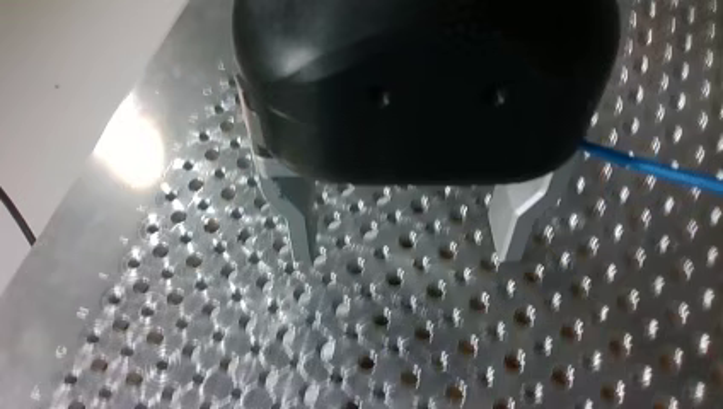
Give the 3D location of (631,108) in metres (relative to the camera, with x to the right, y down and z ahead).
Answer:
(0.136, -0.055, 0.267)

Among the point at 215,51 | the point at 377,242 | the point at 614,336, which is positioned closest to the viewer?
the point at 614,336

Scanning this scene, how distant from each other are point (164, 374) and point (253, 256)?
0.067 m

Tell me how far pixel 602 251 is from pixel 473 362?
7.8 centimetres

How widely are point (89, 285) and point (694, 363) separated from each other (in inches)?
11.02

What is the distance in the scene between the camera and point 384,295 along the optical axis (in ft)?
0.791

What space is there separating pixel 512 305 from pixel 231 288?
0.133 metres

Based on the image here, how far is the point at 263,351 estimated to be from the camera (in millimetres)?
237

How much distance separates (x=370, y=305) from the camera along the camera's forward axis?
0.240m

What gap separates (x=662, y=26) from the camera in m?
0.287

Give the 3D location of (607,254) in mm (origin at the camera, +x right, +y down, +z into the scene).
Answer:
(109, 18, 235)

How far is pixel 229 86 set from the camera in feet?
1.018

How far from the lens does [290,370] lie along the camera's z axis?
0.232m

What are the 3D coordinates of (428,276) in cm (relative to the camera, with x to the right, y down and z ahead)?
(3.0, 2.9, 24.3)

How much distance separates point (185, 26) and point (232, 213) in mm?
147

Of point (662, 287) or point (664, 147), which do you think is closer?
point (662, 287)

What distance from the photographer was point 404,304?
23.8cm

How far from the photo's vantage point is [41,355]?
0.820ft

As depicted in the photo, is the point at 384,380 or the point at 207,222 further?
the point at 207,222

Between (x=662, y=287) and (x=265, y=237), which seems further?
(x=265, y=237)

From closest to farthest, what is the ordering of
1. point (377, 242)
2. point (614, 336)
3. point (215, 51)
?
point (614, 336) → point (377, 242) → point (215, 51)

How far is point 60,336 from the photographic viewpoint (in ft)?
0.830

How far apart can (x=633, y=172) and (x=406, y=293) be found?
124mm
